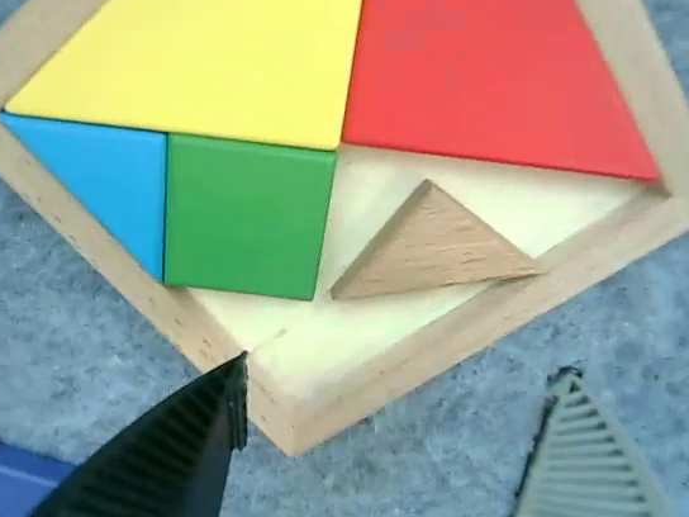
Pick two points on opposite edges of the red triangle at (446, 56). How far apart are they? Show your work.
Physical size ≈ 4.9 cm
Endpoints: (356, 45), (614, 77)
Size in the image = √((614 − 356)² + (77 − 45)²) = 260 px
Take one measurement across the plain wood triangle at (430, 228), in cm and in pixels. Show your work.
Physical size ≈ 2.5 cm
Endpoints: (424, 180), (438, 286)
Size in the image = √((438 − 424)² + (286 − 180)²) = 107 px
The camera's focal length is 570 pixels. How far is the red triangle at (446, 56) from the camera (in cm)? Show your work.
Depth = focal length × physical size ÷ size in the image = 570 × 4.9 ÷ 260 = 10.7 cm
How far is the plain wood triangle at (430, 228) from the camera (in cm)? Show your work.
Depth = focal length × physical size ÷ size in the image = 570 × 2.5 ÷ 107 = 13.3 cm
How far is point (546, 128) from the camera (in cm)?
11.2
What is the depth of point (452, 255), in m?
0.129
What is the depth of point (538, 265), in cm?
13.0
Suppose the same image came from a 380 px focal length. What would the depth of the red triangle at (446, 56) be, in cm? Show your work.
Depth = focal length × physical size ÷ size in the image = 380 × 4.9 ÷ 260 = 7.2 cm
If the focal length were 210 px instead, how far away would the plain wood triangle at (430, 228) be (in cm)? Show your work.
Depth = focal length × physical size ÷ size in the image = 210 × 2.5 ÷ 107 = 4.9 cm
